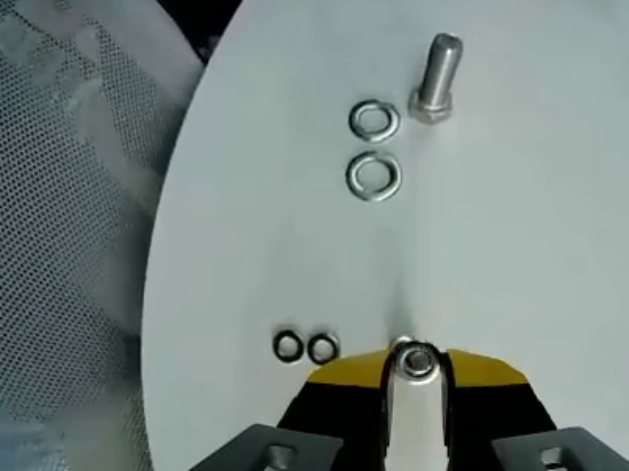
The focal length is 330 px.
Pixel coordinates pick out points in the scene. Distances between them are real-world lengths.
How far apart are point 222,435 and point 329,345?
0.313ft

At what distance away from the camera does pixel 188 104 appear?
0.889ft

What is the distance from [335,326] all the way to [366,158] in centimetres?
10.7

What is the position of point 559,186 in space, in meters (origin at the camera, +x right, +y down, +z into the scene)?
(0.170, -0.032, 0.183)

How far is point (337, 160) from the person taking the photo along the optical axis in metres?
0.213

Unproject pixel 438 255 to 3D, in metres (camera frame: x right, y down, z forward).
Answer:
(0.073, 0.013, 0.185)

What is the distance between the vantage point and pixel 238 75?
0.251m

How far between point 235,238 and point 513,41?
296 mm

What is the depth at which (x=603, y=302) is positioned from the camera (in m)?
0.155

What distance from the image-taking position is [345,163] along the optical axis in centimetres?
21.2

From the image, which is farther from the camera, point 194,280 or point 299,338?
point 194,280

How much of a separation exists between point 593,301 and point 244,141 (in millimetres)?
269

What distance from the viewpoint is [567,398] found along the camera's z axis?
0.144 metres

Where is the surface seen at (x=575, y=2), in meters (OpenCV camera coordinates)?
(0.313, -0.304, 0.240)

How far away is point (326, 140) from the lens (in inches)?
8.63

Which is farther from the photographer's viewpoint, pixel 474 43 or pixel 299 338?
pixel 474 43

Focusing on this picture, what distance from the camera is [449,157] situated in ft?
0.663

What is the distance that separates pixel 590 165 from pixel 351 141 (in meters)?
0.189

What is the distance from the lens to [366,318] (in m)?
0.182

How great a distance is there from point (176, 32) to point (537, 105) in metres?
0.319

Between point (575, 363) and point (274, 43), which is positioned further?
point (274, 43)
